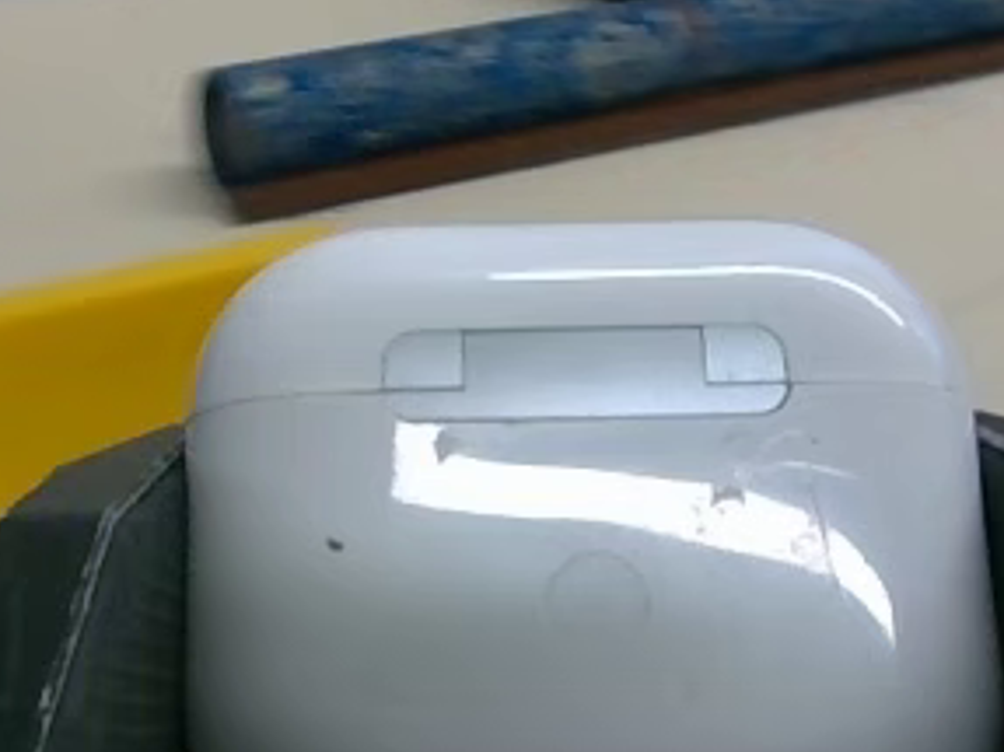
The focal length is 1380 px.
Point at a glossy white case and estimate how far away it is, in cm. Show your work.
Position in the image: (585, 606)
Edges: (194, 564), (984, 564)
Span in pixels = 984 − 194 = 790 px
Physical span ≈ 4.9 cm
Distance = focal length × physical span / span in pixels = 1380 × 4.9 / 790 = 8.6 cm
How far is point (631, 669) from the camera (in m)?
0.08
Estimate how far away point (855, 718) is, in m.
0.08
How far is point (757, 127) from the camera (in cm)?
53.1
